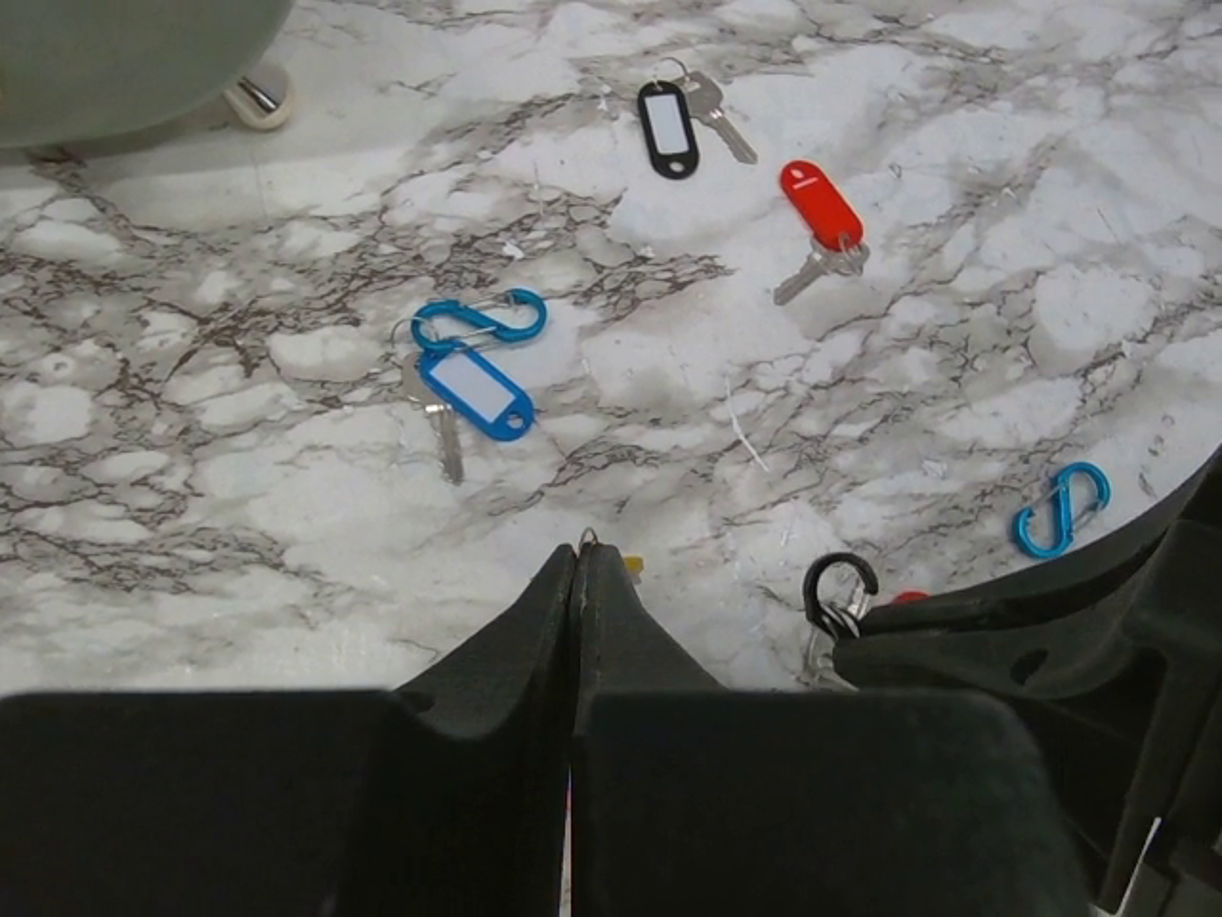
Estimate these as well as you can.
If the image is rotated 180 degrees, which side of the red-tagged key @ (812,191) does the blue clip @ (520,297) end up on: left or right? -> right
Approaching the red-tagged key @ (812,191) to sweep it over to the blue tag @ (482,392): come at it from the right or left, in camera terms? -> right
